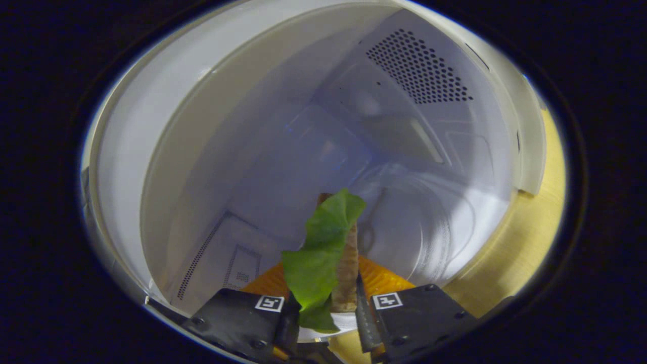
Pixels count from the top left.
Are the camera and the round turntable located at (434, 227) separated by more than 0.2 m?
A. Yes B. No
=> B
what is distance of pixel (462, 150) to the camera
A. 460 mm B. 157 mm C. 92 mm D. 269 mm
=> C
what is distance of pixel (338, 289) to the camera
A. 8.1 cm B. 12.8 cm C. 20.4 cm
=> A
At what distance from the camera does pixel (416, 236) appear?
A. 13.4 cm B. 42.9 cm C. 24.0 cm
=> A
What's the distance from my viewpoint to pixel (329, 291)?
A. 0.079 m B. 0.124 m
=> A
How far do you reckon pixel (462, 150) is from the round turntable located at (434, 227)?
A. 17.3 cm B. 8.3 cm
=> B
